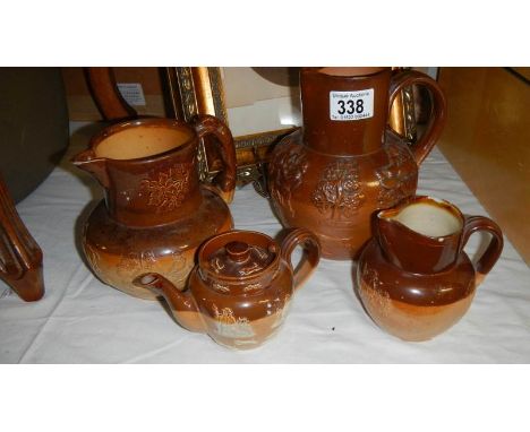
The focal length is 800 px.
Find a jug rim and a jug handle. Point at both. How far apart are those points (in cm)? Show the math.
Jug rim: pixel (138, 124), depth ≈ 77.7 cm
Jug handle: pixel (435, 115), depth ≈ 83.3 cm
Difference across the image ≈ 30.0 cm
Depth difference = 83.3 − 77.7 = 5.6 cm
Straight-line distance = √(difference across the image² + depth difference²) = √(30.0² + 5.6²) = 30.5 cm
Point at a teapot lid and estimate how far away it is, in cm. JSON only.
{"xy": [238, 259], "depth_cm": 70.6}
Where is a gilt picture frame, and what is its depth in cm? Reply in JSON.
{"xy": [258, 141], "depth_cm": 93.9}
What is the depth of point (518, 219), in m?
0.854
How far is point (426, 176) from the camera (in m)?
0.989
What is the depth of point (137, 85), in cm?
111.0
